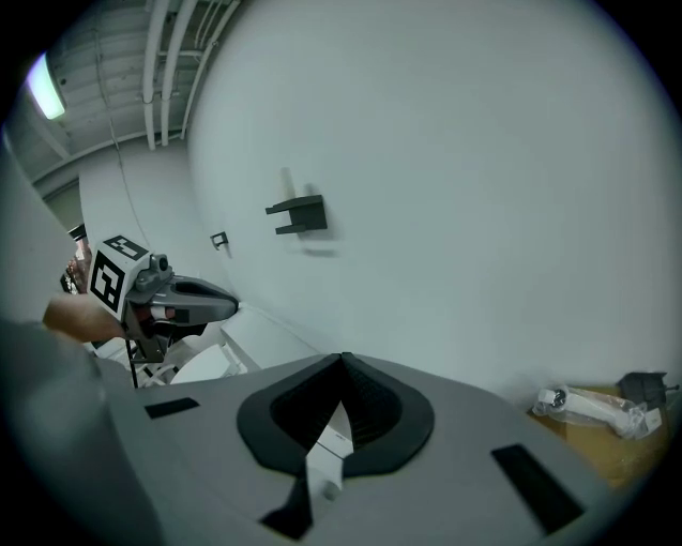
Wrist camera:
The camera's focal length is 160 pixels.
How far does pixel (194, 327) lie from the point of view of this shot?
Answer: 18.0 centimetres.
What depth would a depth sensor at the camera report for pixel (290, 290)?
Answer: I'd estimate 76.3 centimetres.
At what distance from the camera does pixel (253, 205) appear?
Answer: Around 68.2 centimetres.
What's the depth of pixel (391, 179) in this frame?
Answer: That's 30.6 centimetres.
